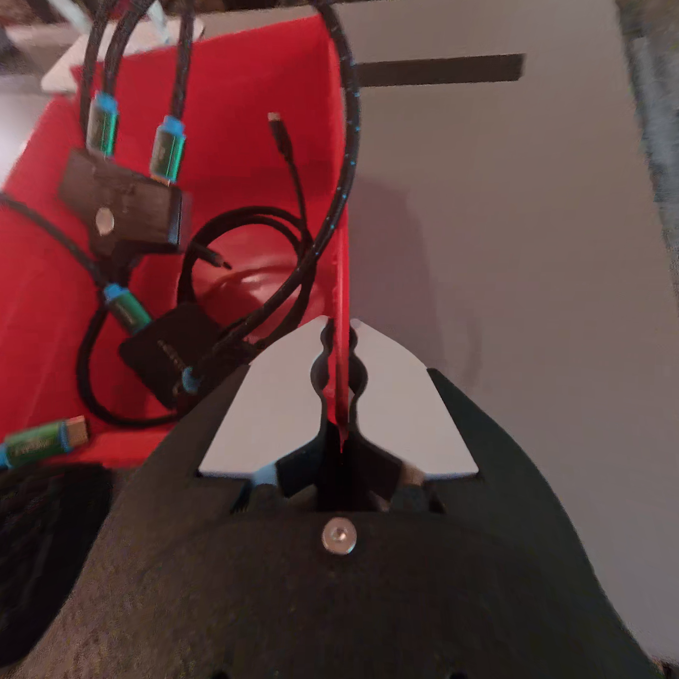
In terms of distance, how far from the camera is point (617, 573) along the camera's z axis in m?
0.153

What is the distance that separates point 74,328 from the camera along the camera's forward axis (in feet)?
0.667

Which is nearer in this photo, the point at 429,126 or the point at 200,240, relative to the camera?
the point at 200,240

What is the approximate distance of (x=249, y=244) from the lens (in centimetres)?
26.1

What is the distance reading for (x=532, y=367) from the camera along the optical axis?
0.196 meters

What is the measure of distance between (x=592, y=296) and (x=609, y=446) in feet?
0.344

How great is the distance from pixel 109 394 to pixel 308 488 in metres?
0.169

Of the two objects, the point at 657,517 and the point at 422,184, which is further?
the point at 422,184

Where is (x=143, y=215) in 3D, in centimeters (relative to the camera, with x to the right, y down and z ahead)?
(-11.7, -7.4, 17.0)

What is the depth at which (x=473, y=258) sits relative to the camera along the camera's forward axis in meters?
0.232

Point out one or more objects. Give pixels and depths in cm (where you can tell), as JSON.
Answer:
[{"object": "thin black cable", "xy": [279, 132]}, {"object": "grey table", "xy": [514, 257], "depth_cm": 22.8}, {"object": "smaller black box", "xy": [165, 352], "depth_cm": 17.4}, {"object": "braided black cable", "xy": [349, 147]}, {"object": "loose green plug", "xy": [40, 442], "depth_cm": 15.2}, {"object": "black HDMI switch", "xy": [125, 205], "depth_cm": 17.2}]

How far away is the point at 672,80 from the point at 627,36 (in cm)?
35.6

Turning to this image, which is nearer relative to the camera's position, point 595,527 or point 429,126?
point 595,527

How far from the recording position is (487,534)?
5.0 cm

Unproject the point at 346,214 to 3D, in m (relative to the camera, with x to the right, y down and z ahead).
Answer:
(0.003, -0.061, 0.140)

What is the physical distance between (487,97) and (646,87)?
5.535 feet

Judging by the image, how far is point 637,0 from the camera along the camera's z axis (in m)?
1.425

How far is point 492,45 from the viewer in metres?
0.327
